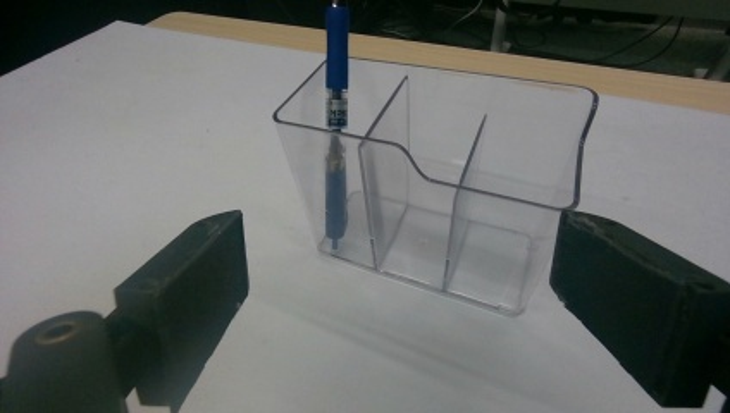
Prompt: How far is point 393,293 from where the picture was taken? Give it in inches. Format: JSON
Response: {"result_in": 8.5}

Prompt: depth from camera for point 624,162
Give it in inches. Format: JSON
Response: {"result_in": 10.6}

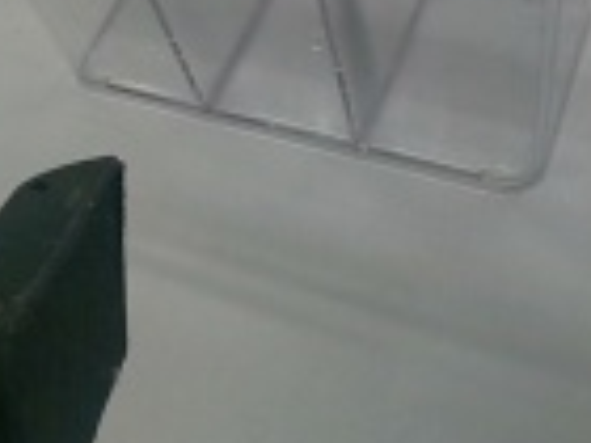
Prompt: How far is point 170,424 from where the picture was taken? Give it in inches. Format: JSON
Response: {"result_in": 7.9}

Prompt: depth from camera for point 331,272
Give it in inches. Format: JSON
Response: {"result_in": 8.3}

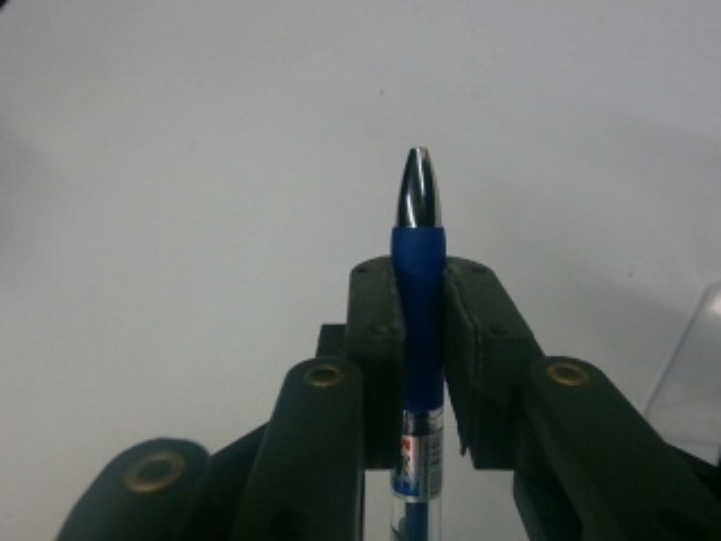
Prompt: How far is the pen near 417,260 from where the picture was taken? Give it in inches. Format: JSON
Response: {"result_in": 3.8}

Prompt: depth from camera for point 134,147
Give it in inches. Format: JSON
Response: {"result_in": 11.2}

